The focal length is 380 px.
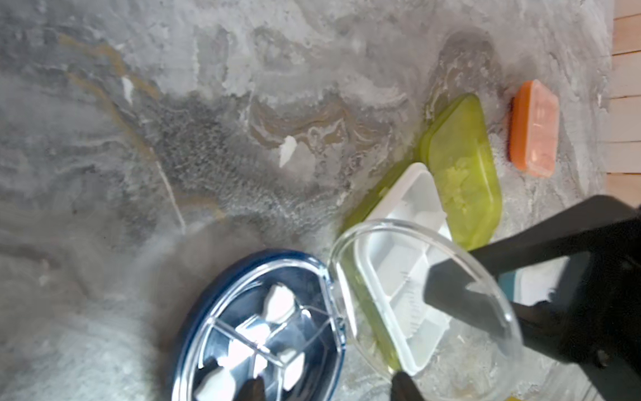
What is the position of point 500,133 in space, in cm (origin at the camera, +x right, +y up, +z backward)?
(14.3, 5.0, -29.3)

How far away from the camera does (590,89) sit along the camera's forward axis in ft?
1.551

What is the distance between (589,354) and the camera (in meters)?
0.153

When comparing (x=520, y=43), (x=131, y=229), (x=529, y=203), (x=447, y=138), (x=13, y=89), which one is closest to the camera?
(x=13, y=89)

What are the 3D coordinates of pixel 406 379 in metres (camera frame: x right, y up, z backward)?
(0.020, -0.039, -0.091)

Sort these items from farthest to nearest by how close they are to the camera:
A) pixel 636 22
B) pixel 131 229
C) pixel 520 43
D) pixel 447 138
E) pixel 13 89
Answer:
pixel 636 22 > pixel 520 43 > pixel 447 138 > pixel 131 229 > pixel 13 89

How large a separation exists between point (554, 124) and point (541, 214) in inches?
3.64

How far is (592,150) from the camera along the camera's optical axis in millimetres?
498

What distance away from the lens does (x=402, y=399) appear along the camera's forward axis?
84 millimetres

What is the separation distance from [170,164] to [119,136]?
17mm

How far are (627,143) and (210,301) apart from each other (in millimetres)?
746

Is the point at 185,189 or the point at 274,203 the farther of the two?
the point at 274,203

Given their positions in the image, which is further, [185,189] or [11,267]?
[185,189]

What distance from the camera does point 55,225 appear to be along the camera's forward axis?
4.09 inches

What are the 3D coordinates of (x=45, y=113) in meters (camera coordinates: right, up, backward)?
(-0.073, 0.022, -0.100)

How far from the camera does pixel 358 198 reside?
18.5 cm

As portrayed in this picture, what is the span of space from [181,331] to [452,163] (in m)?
0.186

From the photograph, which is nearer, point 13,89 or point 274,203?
point 13,89

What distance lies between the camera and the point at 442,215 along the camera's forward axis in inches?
8.17

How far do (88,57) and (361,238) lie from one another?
11.4cm

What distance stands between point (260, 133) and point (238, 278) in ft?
0.167

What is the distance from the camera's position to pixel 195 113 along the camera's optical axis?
0.127 m

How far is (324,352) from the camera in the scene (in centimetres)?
16.3
